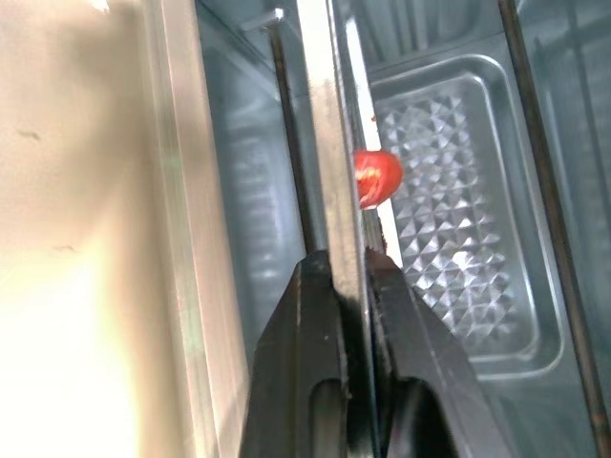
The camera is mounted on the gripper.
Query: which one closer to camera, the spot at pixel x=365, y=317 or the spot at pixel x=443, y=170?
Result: the spot at pixel x=365, y=317
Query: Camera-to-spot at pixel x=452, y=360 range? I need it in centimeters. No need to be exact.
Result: 6 cm
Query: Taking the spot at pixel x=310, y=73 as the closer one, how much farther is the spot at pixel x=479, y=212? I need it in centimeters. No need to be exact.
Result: 31 cm
